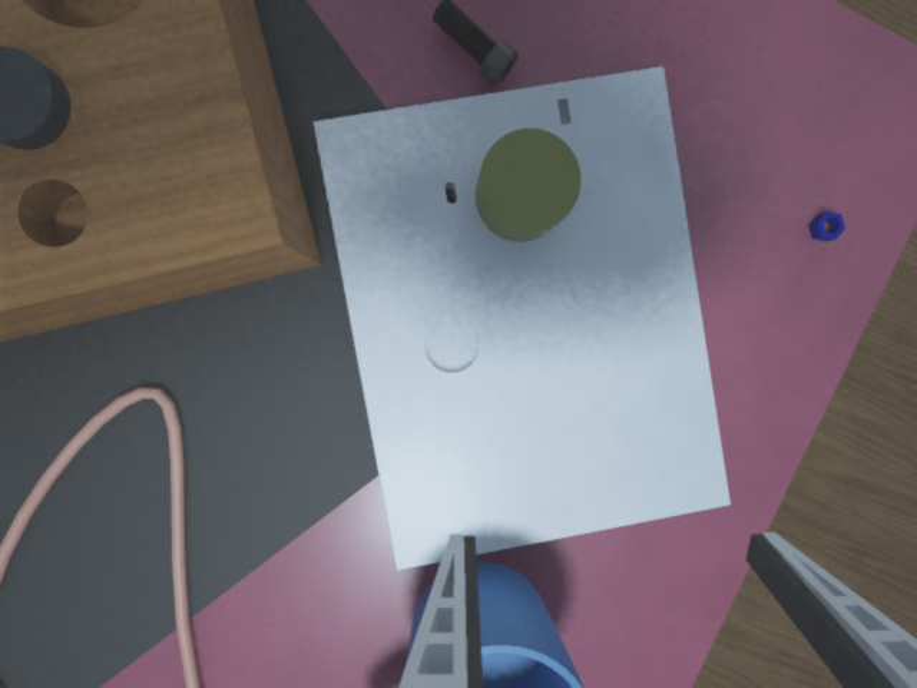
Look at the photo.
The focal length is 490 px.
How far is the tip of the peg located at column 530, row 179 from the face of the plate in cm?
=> 2.6cm
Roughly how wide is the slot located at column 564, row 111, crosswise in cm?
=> 0.5cm
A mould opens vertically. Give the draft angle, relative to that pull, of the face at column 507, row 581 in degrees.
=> 3°
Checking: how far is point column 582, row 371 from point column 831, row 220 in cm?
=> 14.9cm
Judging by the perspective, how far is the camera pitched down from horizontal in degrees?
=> 87°
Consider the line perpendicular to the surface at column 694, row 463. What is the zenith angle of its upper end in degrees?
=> 0°
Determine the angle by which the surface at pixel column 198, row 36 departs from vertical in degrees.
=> 90°
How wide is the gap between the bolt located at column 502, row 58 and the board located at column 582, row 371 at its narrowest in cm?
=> 0.5cm
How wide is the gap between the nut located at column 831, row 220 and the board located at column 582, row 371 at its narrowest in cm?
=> 6.8cm
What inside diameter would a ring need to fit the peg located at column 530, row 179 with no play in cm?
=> 4.3cm
